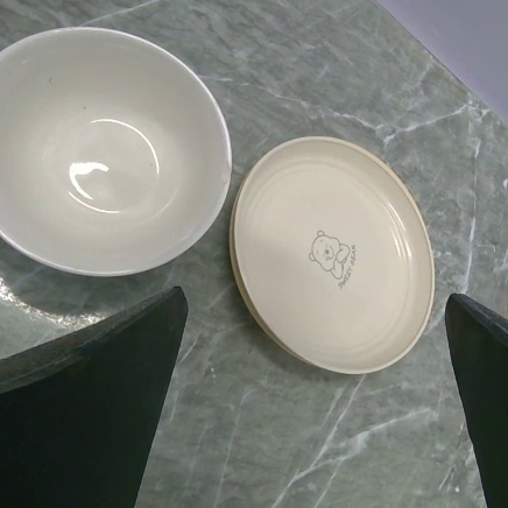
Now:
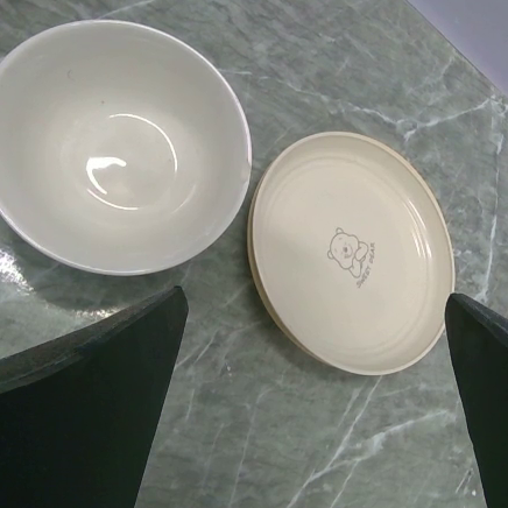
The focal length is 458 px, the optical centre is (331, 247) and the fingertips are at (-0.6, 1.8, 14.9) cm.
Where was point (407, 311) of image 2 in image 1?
[388, 311]
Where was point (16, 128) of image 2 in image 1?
out of view
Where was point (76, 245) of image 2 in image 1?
[59, 247]
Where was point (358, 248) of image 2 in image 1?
[339, 250]
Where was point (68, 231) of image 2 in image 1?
[50, 234]
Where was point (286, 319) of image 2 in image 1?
[269, 321]
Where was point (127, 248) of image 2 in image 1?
[110, 250]
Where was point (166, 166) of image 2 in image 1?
[147, 170]
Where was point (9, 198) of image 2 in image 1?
out of view
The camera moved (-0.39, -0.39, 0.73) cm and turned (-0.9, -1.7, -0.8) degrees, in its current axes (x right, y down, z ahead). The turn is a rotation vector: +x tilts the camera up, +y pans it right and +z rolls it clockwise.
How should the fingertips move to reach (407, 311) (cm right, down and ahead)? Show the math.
Match in image 1: (388, 311)
Lens distortion: small
Corrected for the turn = (388, 311) rotated by (0.9, 1.7, 0.8) degrees = (401, 305)
Disparity in x = 401 − 407 = -6 px, too small to triangulate
Depth ≈ 39.8 cm
Right of the camera = (x − centre x) × depth ÷ focal length = (407 − 331) × 39.8 ÷ 458 = 6.6 cm
Down from the camera = (y − centre y) × depth ÷ focal length = (311 − 247) × 39.8 ÷ 458 = 5.6 cm
From the fingertips = (right, down, depth) − fingertips = (6.6, 5.6, 39.8) − (-0.6, 1.8, 14.9) = (7.2, 3.8, 24.9) cm
Between the fingers? no
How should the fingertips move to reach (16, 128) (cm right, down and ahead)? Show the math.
Match in image 1: out of view, so can't triangulate
Depth ≈ 19.9 cm
Right of the camera ≈ -13.9 cm
Down from the camera ≈ -5.2 cm
From the fingertips = (right, down, depth) − fingertips = (-13.9, -5.2, 19.9) − (-0.6, 1.8, 14.9) = (-13.3, -7.0, 5.0) cm
Between the fingers? no
